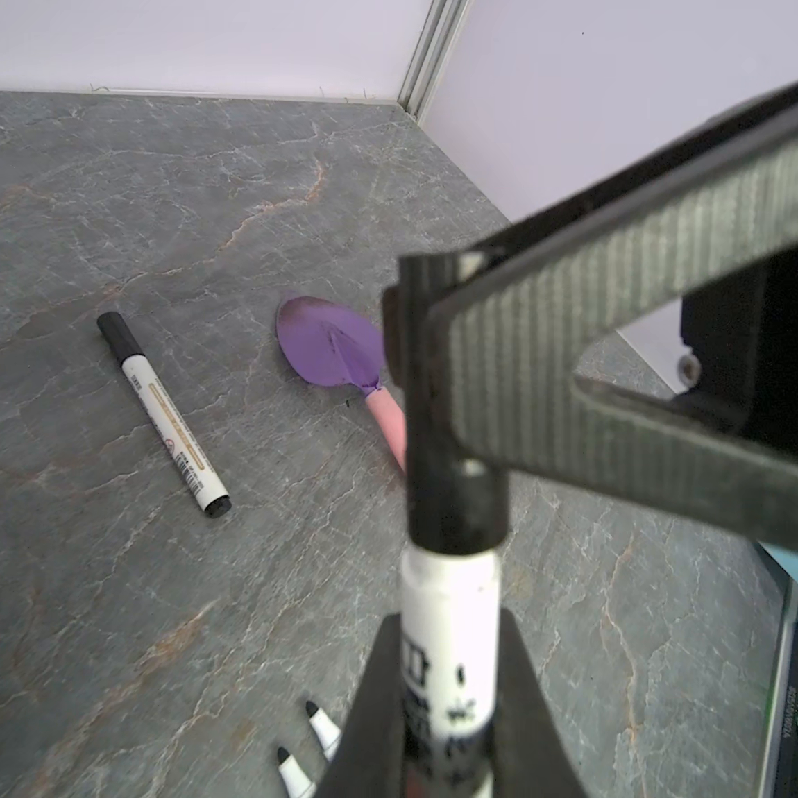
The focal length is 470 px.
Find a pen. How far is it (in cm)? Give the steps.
Pixel: (184, 449)
Opposite edges: (102, 314), (222, 514)
Size in the image = sqrt((222 - 102)^2 + (514 - 314)^2) = 233 px
Actual size: about 13.9 cm
Distance from the camera = focal length * actual size / size in the image = 470 * 13.9 / 233 = 28.0 cm
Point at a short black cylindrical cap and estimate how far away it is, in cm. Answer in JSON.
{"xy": [110, 322], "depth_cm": 28.2}
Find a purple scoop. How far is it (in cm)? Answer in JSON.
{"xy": [332, 348], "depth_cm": 32.8}
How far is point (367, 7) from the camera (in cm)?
56.9
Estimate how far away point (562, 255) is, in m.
0.047
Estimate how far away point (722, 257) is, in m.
0.046
